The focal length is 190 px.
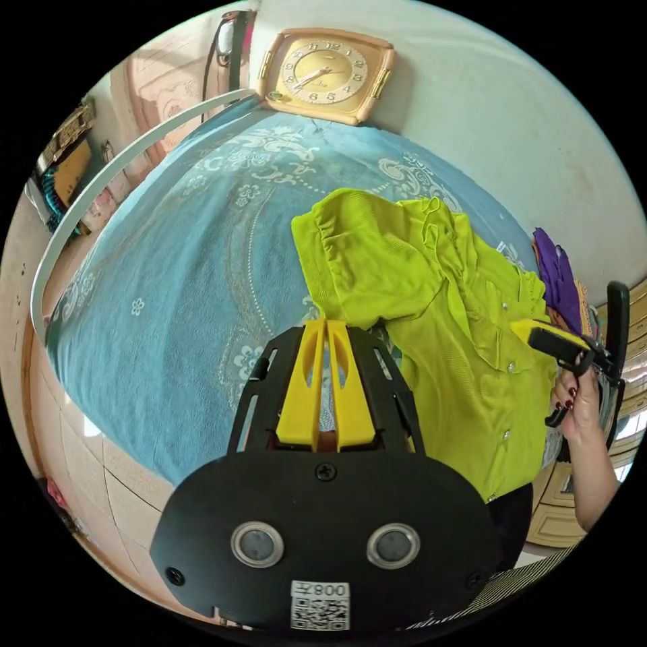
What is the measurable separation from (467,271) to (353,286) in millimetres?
270

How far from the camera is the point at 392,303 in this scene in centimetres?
26.9

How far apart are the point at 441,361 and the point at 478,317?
0.506ft

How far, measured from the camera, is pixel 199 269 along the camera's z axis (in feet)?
0.772

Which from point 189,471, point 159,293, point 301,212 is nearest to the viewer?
point 189,471

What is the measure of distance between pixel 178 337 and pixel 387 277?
0.316 meters

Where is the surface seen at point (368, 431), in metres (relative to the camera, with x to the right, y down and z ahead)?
(0.016, 0.038, 0.064)

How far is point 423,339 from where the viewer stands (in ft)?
0.880

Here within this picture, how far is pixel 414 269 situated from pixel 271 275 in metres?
0.234

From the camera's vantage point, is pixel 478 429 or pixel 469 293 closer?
pixel 478 429

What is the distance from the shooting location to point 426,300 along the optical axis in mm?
285

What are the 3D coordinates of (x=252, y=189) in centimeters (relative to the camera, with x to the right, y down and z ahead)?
(-14.4, -27.3, 29.0)

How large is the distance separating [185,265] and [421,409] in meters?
0.416

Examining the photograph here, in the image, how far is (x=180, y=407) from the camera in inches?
7.30

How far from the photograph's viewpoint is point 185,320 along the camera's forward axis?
214 mm

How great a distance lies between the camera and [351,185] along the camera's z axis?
33.9 cm

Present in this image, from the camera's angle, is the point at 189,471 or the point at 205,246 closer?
the point at 189,471

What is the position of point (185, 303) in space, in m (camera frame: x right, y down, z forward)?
(-0.196, -0.037, 0.219)

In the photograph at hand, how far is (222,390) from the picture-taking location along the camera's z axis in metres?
0.204

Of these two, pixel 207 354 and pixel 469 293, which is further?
pixel 469 293

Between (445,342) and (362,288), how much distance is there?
16.3 centimetres

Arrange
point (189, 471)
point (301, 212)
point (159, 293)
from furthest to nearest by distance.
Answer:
point (301, 212)
point (159, 293)
point (189, 471)

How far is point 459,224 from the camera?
34.8 cm
